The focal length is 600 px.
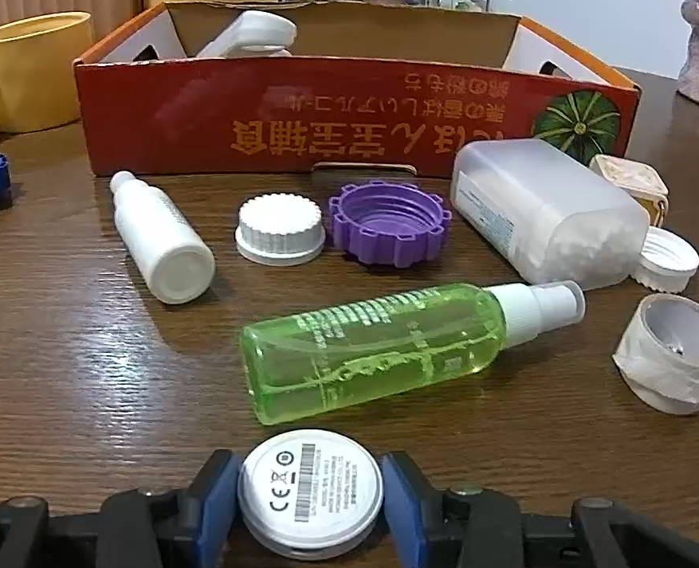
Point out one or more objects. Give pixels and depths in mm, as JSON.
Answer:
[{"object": "flat round white disc", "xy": [310, 492], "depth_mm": 143}]

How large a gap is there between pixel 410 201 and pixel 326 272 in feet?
0.189

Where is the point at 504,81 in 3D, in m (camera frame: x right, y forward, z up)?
(0.086, 0.308, 0.112)

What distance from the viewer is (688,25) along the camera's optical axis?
0.933 metres

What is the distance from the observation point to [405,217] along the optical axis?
0.277 meters

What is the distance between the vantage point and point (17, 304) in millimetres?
228

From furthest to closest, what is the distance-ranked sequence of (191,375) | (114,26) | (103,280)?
(114,26) > (103,280) > (191,375)

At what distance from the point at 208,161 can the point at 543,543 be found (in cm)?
28.4

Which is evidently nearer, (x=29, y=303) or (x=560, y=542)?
(x=560, y=542)

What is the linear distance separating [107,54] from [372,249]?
0.217 meters

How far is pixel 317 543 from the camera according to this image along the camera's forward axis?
136mm

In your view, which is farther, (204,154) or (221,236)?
(204,154)

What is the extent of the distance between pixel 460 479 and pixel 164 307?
0.440 feet

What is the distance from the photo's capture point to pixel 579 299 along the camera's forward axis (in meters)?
0.218

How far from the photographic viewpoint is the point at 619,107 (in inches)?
12.60

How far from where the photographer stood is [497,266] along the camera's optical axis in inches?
10.72

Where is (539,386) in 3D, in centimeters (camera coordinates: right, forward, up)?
(7.0, 20.9, -3.7)

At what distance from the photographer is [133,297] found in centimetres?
23.7
